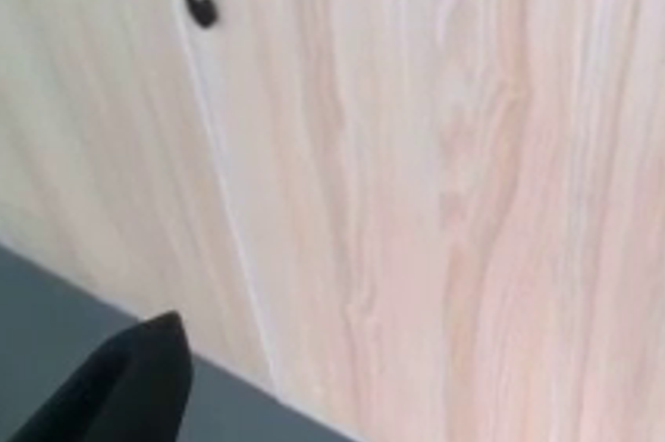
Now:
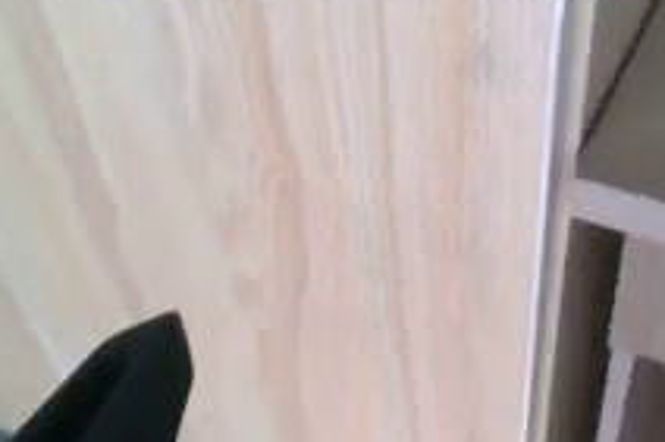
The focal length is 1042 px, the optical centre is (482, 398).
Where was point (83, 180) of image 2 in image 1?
[318, 87]
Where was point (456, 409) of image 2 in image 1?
[630, 345]
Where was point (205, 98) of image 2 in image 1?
[457, 13]
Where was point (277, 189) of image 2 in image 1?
[505, 108]
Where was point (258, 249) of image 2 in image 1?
[472, 167]
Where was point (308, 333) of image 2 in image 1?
[501, 256]
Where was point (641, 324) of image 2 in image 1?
out of view
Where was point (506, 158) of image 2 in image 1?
out of view
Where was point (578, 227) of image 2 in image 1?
out of view
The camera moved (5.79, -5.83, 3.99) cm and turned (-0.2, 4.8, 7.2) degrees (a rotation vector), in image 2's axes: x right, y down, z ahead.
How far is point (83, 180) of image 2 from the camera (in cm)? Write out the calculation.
Same point in image 1: (318, 87)
Lens distortion: small
Corrected for the turn = (318, 87) rotated by (0.2, -4.8, -7.2) degrees = (188, 106)
Disparity in x = 188 - 83 = 105 px
Pixels from centre = 188 - 482 = -294 px
Depth = (focal length * move right - pixels from centre * move ahead) / disparity = (1042 * 5.79 - (-294) * 3.99) / 105 = (6033.18 - (-1173.06)) / 105 = 7206.24 / 105 = 68.6 cm
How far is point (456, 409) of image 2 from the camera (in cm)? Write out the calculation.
Same point in image 1: (630, 345)
Lens distortion: small
Corrected for the turn = (630, 345) rotated by (0.2, -4.8, -7.2) degrees = (534, 329)
Disparity in y = 329 - 409 = -80 px
Pixels from centre = 329 - 398 = -69 px
Depth = (focal length * move down - pixels from centre * move ahead) / disparity = (1042 * (-5.83) - (-69) * 3.99) / (-80) = (-6074.86 - (-275.31)) / (-80) = -5799.55 / (-80) = 72.5 cm
